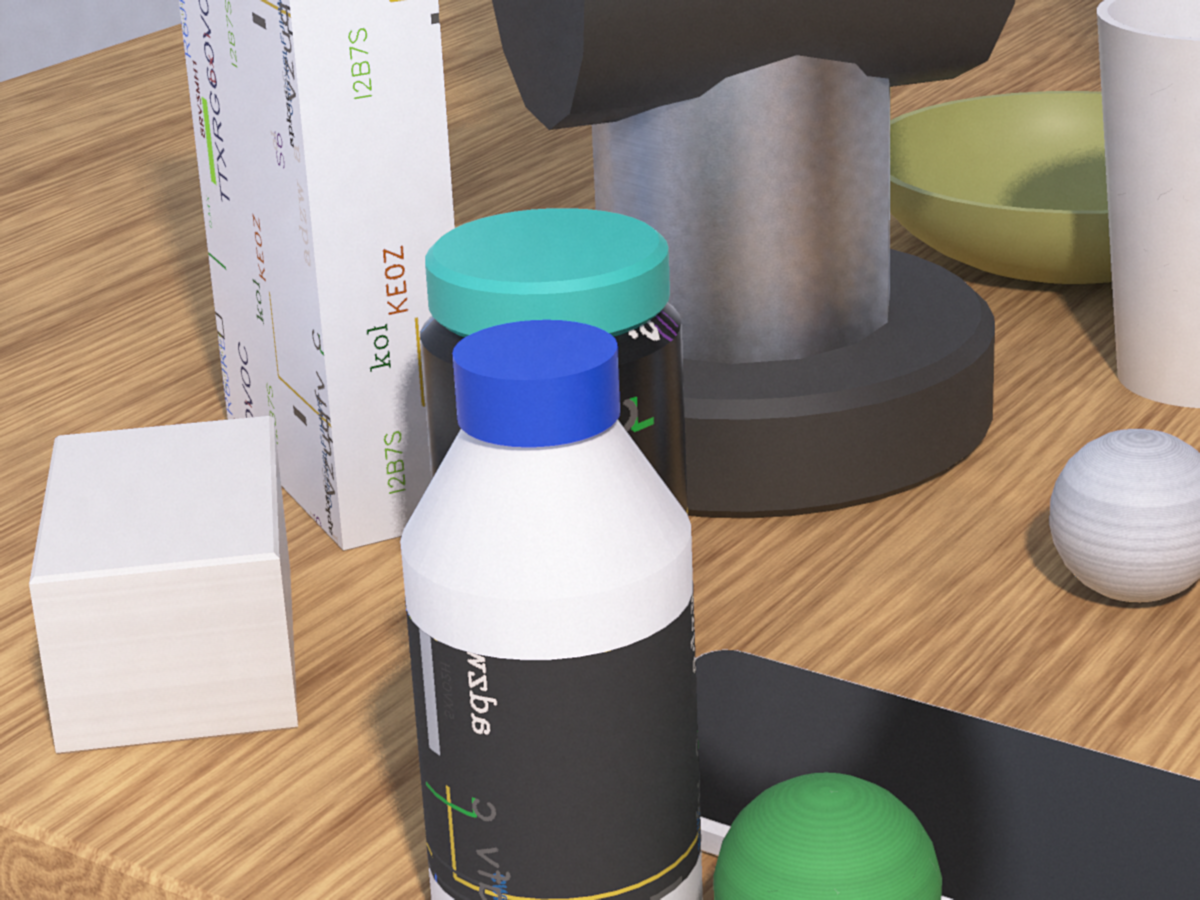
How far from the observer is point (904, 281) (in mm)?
708

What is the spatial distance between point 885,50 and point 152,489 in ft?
0.738

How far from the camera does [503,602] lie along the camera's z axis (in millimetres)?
423

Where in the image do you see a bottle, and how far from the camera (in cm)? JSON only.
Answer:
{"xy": [552, 637], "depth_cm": 42.5}

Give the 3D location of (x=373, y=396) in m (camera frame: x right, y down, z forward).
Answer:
(-0.060, -0.014, 0.624)

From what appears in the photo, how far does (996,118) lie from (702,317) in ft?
0.879

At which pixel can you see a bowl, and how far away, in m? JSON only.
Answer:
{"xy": [1012, 171], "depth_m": 0.872}

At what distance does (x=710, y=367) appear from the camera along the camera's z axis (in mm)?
652

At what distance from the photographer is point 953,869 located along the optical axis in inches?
18.63

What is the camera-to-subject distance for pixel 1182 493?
0.567m

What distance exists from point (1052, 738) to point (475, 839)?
14.1 centimetres

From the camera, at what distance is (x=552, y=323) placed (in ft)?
1.455

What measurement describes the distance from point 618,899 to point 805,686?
10.7 cm

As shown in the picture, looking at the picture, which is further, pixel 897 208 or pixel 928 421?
pixel 897 208

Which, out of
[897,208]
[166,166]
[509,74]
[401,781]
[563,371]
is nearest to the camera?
[563,371]

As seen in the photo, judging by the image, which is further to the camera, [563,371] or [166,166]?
[166,166]

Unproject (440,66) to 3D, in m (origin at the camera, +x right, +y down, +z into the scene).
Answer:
(-0.040, -0.097, 0.600)

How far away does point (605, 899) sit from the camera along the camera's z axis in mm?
449

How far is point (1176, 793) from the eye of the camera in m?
0.495
